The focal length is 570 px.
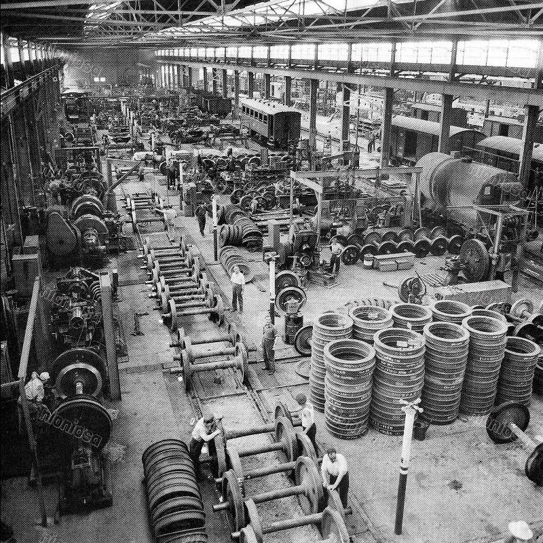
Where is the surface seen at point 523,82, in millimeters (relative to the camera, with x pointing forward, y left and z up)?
(28531, -12592, 9440)

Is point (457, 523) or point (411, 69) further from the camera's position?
point (411, 69)

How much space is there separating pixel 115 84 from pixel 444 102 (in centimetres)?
6336

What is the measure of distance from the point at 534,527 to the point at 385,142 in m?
23.3

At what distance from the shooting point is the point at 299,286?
14.8 m

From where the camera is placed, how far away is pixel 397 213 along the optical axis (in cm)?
2005

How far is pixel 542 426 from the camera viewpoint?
10008 millimetres

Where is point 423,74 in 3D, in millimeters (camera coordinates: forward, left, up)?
(28281, -7509, 9760)

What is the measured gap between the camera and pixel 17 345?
11.5 metres

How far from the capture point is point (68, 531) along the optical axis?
756cm

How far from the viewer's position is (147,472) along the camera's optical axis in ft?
26.5

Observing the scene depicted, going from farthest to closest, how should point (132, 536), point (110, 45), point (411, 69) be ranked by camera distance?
1. point (110, 45)
2. point (411, 69)
3. point (132, 536)

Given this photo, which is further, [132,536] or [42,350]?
[42,350]

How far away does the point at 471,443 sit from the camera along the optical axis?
31.2ft

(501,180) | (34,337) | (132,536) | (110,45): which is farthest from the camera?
(110,45)

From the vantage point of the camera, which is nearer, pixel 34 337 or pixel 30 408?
pixel 30 408

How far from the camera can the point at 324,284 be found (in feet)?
52.6

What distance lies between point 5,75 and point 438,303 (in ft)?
42.6

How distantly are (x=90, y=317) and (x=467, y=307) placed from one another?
24.6ft

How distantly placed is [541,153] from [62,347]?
1873cm

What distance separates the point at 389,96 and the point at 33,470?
24682mm

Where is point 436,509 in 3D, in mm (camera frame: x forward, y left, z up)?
(8031, -2314, -3344)

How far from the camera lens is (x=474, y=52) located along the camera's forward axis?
23.1m
